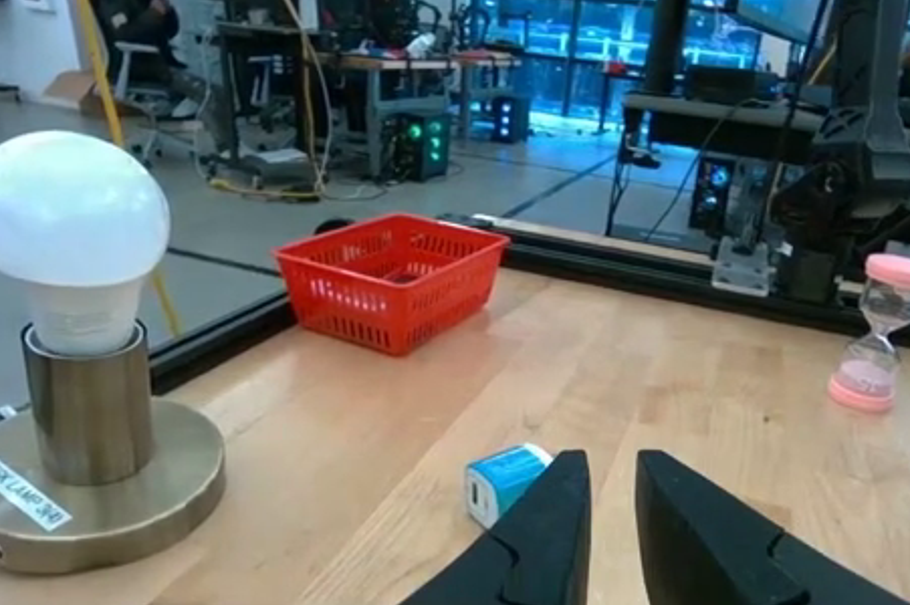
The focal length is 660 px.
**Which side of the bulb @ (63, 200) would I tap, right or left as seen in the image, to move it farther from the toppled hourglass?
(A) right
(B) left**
A

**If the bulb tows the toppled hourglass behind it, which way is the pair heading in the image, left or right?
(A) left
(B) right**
A

